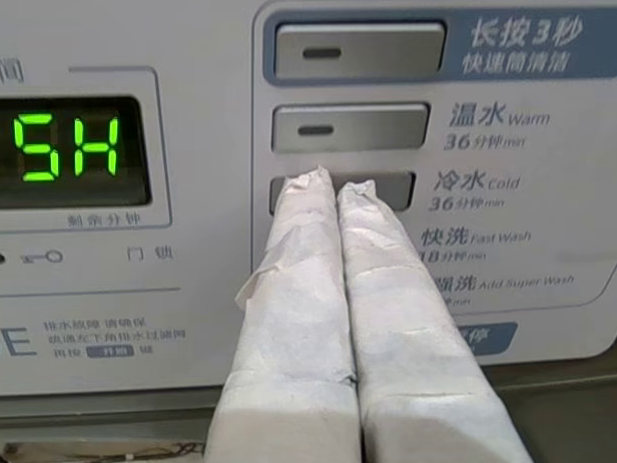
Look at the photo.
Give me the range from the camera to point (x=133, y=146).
About 111 mm from the camera.
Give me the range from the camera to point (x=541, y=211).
About 139 mm from the camera.
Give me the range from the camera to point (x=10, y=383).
About 153 mm from the camera.
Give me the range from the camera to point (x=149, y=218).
About 122 mm from the camera.
